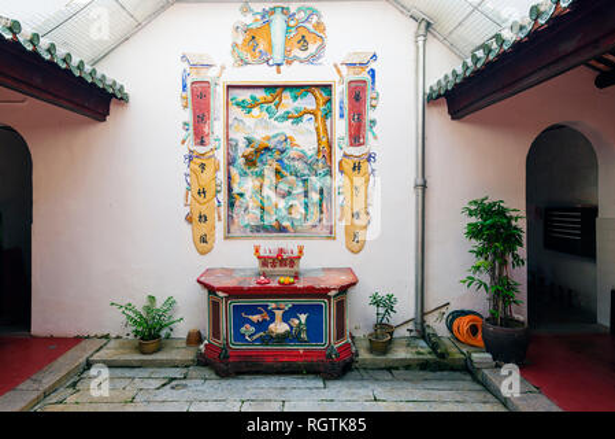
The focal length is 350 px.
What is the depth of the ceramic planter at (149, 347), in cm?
478.5
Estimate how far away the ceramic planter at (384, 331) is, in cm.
503.5
